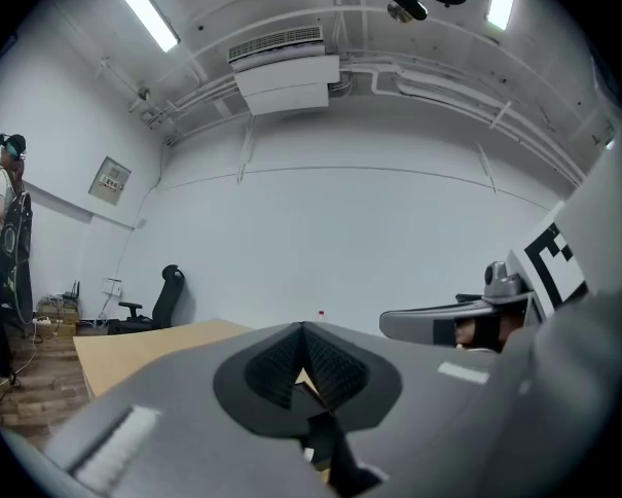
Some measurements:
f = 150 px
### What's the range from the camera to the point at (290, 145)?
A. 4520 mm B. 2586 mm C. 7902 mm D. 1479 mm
D

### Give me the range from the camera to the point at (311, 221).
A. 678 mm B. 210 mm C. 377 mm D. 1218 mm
D

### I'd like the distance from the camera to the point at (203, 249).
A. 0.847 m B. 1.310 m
B

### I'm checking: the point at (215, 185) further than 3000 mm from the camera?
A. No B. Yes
A

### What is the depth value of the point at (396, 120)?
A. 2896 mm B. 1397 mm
B

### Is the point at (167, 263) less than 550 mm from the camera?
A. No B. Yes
A

